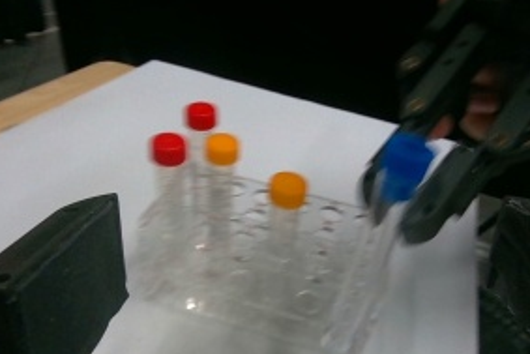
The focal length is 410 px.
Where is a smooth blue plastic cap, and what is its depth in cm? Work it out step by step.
Position in the image: (407, 156)
Edge pixels: (408, 133), (408, 199)
Apparent size = 199 − 133 = 66 px
True size ≈ 2.2 cm
Depth = focal length × true size ÷ apparent size = 410 × 2.2 ÷ 66 = 13.7 cm
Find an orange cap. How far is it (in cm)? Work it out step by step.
Position in the image: (289, 184)
Edge pixels: (270, 191), (306, 191)
Apparent size = 306 − 270 = 36 px
True size ≈ 1.9 cm
Depth = focal length × true size ÷ apparent size = 410 × 1.9 ÷ 36 = 21.6 cm
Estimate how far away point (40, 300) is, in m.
0.064
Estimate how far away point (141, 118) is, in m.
0.499
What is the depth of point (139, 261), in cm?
32.0
